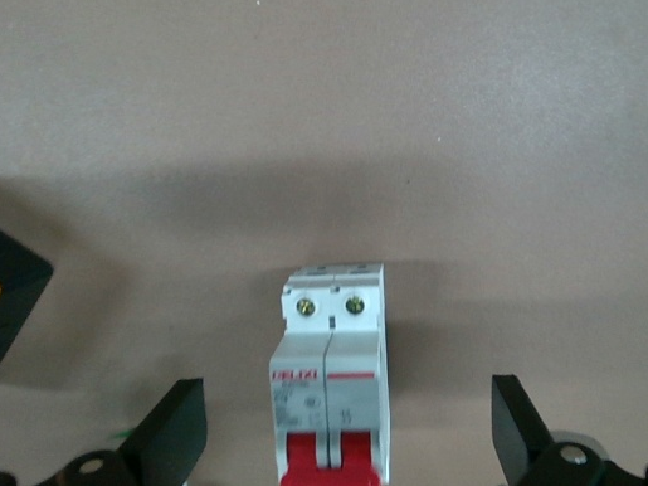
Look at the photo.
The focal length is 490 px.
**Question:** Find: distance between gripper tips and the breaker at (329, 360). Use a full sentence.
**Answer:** The breaker at (329, 360) sits 11 mm from the gripper's fingertips.

